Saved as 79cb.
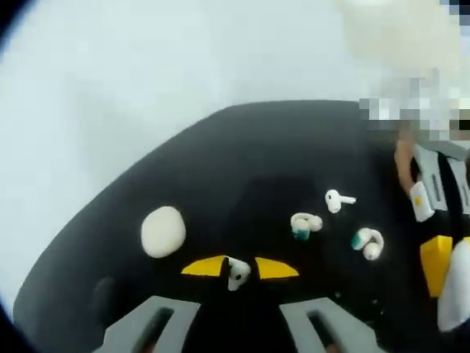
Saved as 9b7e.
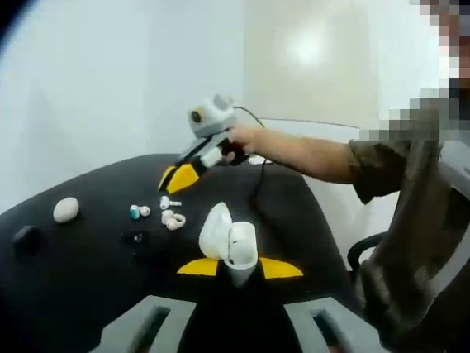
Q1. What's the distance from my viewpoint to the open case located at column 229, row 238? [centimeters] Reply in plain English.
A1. 10.8cm or so.

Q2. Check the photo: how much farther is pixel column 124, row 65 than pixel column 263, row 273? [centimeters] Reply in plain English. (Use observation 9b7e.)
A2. 43.5cm.

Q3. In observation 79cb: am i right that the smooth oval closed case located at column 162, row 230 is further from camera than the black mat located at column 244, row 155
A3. no

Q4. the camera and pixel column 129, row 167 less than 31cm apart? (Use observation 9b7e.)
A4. no

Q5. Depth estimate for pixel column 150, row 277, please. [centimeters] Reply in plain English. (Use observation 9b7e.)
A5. It's 10.8cm away.

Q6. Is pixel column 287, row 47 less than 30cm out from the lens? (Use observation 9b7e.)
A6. no

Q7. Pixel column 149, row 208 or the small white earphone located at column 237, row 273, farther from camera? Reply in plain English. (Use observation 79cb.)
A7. Pixel column 149, row 208 sits farther back.

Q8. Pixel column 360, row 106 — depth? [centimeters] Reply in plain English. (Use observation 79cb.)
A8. I'd estimate 37.9cm.

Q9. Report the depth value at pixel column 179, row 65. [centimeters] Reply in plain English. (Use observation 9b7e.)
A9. It's roughly 63.5cm from the lens.

